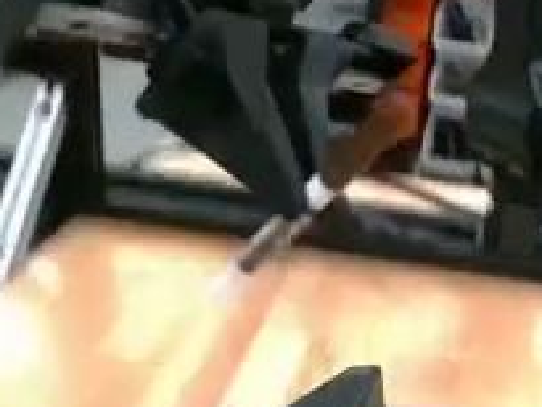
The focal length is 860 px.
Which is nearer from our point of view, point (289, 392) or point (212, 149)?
point (212, 149)

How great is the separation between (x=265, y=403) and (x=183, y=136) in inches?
8.83

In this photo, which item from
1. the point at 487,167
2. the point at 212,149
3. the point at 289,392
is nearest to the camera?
the point at 212,149

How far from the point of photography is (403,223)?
71.8 cm

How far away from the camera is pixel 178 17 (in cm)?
34.4

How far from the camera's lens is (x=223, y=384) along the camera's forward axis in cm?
54.7

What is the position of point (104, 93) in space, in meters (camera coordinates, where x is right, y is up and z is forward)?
(-0.122, 0.083, 0.716)

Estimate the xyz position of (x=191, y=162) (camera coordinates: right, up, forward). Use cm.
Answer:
(-6.8, 3.7, 83.5)

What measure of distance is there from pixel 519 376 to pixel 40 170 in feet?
1.262

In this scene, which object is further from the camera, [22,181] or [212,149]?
[22,181]

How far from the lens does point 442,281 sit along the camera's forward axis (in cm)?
66.9

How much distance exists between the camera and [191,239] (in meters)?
0.725

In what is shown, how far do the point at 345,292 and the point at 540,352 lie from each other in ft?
0.512

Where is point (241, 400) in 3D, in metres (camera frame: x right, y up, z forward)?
(-0.016, -0.119, 0.530)

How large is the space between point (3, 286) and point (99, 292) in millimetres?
63

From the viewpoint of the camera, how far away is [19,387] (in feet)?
1.781

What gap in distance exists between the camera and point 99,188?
746 mm

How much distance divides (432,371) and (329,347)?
72mm

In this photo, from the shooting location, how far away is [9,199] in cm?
68.3

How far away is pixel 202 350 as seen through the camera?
1.905 ft

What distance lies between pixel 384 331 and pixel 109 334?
0.181m

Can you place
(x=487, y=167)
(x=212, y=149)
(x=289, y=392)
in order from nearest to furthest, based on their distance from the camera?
(x=212, y=149) → (x=289, y=392) → (x=487, y=167)
